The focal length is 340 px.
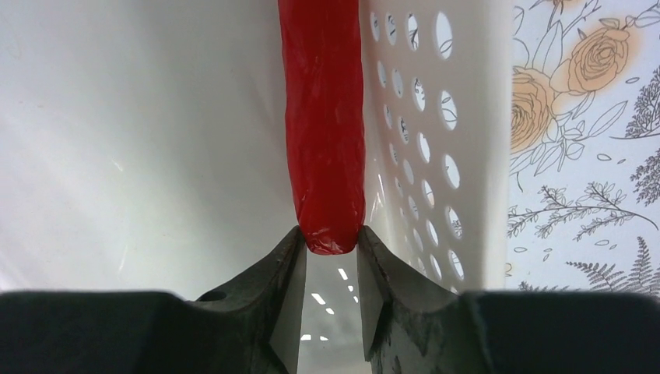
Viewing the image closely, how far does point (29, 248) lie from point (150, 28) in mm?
109

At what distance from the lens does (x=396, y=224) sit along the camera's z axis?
6.46 inches

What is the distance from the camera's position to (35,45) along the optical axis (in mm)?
116

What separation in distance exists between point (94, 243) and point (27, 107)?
5.9cm

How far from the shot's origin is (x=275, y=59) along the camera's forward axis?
5.02 inches

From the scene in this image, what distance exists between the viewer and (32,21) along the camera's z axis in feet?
0.37

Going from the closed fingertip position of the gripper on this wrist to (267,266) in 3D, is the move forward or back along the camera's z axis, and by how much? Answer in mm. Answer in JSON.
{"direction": "back", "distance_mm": 53}

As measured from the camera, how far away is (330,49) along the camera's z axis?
107 mm

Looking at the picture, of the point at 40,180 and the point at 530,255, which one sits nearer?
the point at 40,180

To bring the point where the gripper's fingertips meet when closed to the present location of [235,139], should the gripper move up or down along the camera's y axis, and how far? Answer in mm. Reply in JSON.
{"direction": "up", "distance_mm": 40}

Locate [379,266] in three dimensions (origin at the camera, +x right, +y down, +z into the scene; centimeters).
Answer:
(1.3, 2.1, 9.5)

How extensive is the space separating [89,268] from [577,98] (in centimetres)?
23.6

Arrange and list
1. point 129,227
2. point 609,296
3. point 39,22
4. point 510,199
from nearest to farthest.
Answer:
point 609,296, point 39,22, point 129,227, point 510,199

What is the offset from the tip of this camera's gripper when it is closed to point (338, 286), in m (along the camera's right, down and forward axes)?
(0.004, 0.034, 0.036)

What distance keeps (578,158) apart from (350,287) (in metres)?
0.13

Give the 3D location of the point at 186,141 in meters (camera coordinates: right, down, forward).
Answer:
(-0.060, -0.020, 0.138)

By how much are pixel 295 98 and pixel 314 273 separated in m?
0.10

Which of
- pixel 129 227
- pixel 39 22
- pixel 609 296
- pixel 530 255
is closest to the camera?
pixel 609 296

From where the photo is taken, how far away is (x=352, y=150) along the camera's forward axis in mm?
120

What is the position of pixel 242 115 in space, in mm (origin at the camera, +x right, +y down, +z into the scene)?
(-37, -30, 136)

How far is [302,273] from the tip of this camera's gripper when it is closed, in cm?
2.9

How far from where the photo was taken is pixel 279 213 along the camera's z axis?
0.522 ft

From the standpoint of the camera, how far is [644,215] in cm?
19.0

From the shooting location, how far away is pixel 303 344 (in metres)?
0.20

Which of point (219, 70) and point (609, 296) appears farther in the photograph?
point (219, 70)

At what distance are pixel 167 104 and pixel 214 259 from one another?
71mm

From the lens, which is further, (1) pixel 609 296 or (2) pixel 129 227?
(2) pixel 129 227
